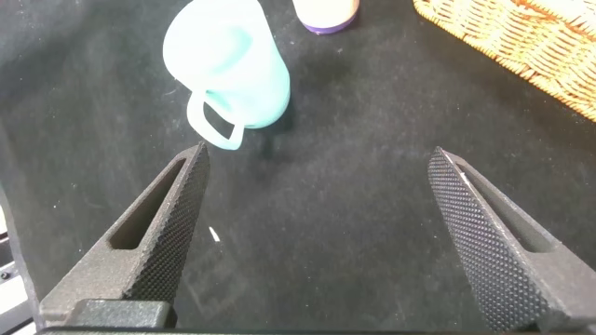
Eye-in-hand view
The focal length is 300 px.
- The mug at pixel 228,60 is how far from the camera in centimetres? Roughly is fine.
- 22 cm.
- How far back from the lens is the spot at 117,73 in centimetres? Roughly is fine.
- 36 cm.
- Is the distance from the camera to the spot at 96,204 greater than the distance to the spot at 367,245? (Y/N)
- Y.
- Distance of the spot at 358,21 relative to the mug at pixel 228,60 in centimetres? Roughly is fine.
- 15 cm.
